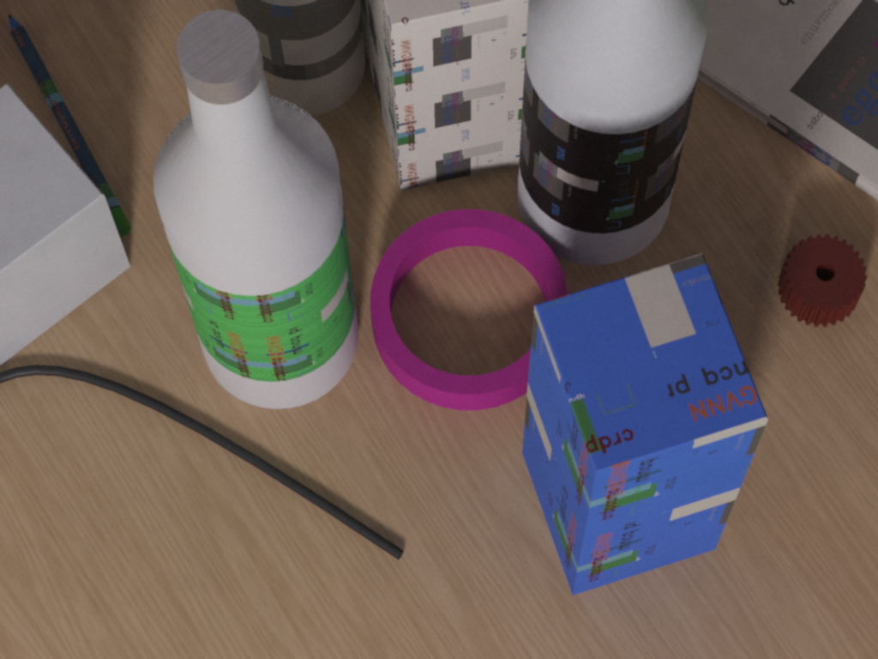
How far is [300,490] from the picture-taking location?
1075 mm

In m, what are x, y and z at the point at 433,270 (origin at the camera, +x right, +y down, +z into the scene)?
(-0.003, -0.029, 1.118)

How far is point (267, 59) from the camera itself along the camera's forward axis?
109.8 centimetres

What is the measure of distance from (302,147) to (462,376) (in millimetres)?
205

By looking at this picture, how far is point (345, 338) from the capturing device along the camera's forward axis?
1.06 m

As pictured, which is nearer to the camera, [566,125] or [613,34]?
[613,34]

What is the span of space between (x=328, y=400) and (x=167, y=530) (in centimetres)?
9.9

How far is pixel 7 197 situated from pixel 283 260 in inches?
6.95

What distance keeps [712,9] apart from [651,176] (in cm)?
15.8

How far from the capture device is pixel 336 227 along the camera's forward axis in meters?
0.95

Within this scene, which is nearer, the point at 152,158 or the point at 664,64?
the point at 664,64

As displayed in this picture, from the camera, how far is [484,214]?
110.2 centimetres

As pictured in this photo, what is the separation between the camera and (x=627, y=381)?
2.913 ft

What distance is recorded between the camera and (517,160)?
1132 mm

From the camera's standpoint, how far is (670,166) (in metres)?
1.04

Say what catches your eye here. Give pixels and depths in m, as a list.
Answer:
- bottle (255, 224): 0.905 m
- gear (821, 281): 1.090 m

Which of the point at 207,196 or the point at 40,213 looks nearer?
the point at 207,196

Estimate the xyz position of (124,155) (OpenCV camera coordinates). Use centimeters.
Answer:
(-15.7, -8.7, 114.1)
